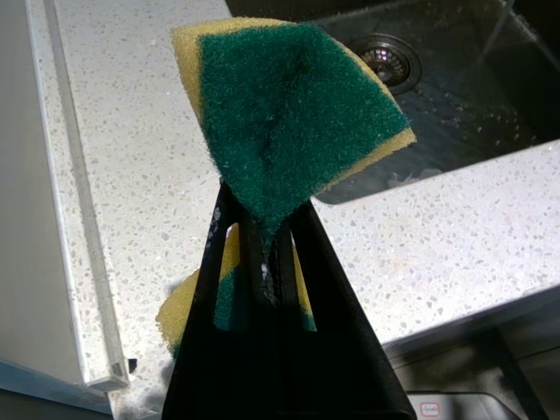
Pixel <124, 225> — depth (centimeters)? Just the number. 29.5
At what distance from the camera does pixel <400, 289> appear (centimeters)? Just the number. 30.2
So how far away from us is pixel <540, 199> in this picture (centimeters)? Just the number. 34.3
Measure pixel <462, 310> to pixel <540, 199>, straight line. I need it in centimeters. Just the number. 10.4
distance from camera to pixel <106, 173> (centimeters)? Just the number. 30.8
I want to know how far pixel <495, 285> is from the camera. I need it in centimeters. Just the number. 31.2
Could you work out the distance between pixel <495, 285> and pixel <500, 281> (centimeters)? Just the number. 0.5
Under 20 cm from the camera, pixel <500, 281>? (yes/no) No.
